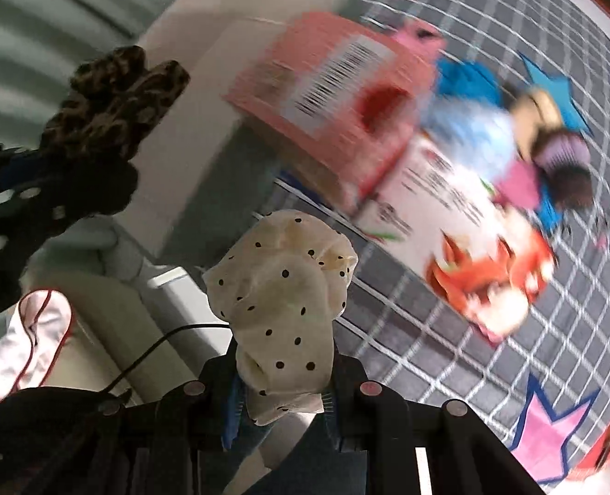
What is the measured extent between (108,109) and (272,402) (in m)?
0.12

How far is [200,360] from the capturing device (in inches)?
33.52

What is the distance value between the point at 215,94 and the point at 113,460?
0.33 m

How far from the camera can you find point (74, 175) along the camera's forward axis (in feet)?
0.25

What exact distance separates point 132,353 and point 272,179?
0.66 m

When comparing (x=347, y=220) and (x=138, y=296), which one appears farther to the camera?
(x=138, y=296)

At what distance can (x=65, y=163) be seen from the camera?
80mm

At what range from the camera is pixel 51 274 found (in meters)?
0.59

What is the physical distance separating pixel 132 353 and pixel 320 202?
2.221ft

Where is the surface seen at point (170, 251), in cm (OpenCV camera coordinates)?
(-9.3, 0.2, 18.3)

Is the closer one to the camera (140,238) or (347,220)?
(140,238)

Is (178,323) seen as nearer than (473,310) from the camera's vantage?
No

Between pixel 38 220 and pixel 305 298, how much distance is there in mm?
95

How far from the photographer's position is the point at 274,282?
9.9 centimetres

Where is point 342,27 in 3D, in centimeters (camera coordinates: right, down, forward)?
(2.1, -11.0, 11.1)

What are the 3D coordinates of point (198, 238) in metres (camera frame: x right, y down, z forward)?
(-0.080, -0.008, 0.205)

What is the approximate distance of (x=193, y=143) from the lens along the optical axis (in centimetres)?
28.0

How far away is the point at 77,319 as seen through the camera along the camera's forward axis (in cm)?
53.4

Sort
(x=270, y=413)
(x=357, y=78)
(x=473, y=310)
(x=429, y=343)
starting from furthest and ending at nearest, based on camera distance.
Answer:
(x=429, y=343)
(x=473, y=310)
(x=357, y=78)
(x=270, y=413)

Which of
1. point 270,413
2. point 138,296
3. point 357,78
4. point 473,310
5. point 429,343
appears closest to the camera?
point 270,413

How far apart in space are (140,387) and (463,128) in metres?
0.79

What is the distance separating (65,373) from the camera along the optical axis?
444 mm

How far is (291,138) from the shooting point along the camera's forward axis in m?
0.11
